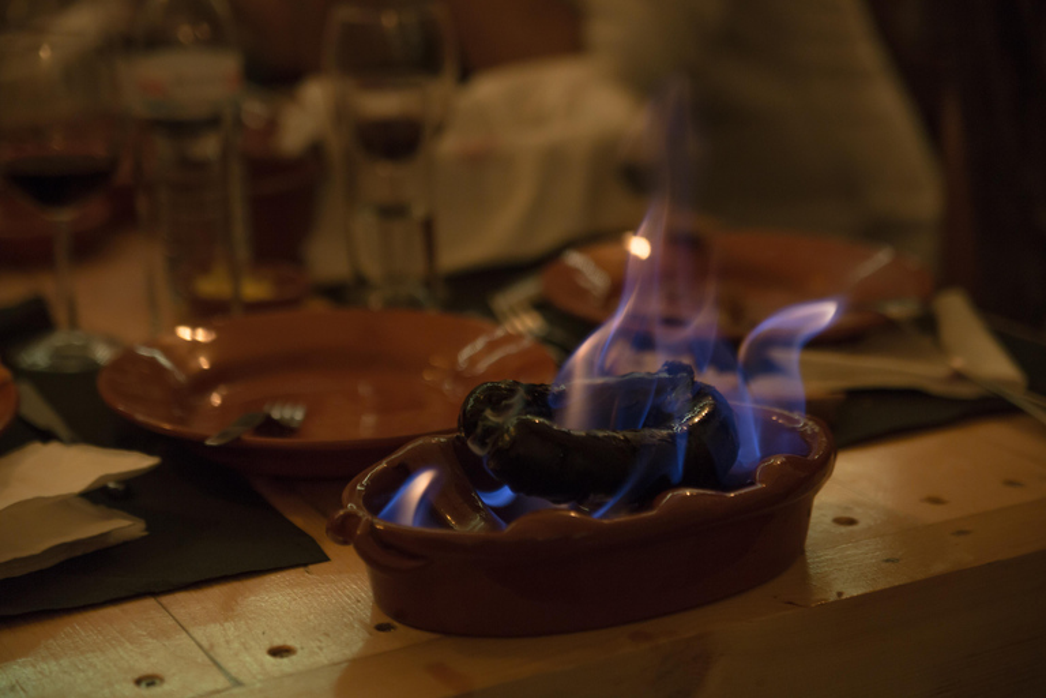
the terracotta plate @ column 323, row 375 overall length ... 26.7cm
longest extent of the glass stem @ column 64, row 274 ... 7.6cm
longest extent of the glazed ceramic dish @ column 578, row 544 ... 20.3cm
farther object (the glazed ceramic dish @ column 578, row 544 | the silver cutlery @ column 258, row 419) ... the silver cutlery
